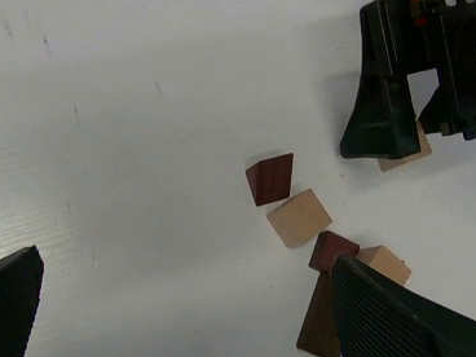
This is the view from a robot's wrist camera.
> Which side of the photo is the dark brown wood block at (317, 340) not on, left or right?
Left.
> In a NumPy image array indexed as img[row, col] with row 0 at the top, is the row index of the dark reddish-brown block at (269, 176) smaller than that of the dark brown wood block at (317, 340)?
Yes.
